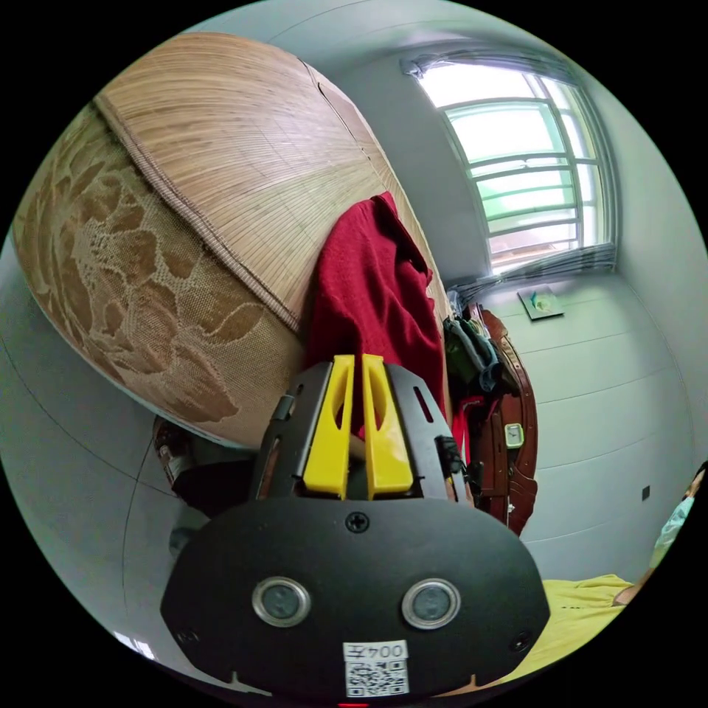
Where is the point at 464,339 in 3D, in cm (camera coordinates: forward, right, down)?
(101.9, 56.4, -11.4)

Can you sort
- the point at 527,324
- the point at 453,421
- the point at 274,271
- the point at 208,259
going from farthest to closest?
the point at 527,324
the point at 453,421
the point at 274,271
the point at 208,259

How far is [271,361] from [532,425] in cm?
198.5

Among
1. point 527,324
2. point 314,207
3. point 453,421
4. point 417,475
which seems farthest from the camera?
point 527,324

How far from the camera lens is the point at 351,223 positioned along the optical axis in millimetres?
298

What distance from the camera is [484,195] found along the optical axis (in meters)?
1.388

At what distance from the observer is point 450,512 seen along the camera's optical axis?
47 mm

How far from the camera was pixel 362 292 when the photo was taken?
284 millimetres

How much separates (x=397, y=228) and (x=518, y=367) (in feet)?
6.331

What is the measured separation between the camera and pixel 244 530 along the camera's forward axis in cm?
4.1

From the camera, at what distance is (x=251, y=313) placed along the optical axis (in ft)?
0.518

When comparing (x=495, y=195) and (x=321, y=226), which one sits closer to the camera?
(x=321, y=226)

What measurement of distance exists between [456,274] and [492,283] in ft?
1.612

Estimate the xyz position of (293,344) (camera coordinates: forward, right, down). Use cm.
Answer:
(19.9, -6.4, -1.7)

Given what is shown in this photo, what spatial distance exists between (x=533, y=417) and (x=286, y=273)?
6.626 feet

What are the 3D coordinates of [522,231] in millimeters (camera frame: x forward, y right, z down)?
(1559, 1775, -1408)

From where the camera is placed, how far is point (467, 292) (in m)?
2.284

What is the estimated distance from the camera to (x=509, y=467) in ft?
4.115

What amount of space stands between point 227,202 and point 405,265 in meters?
0.379

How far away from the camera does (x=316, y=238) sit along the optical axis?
0.240 meters

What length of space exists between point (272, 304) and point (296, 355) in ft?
0.181

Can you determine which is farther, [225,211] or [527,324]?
[527,324]

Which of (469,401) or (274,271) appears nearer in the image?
(274,271)
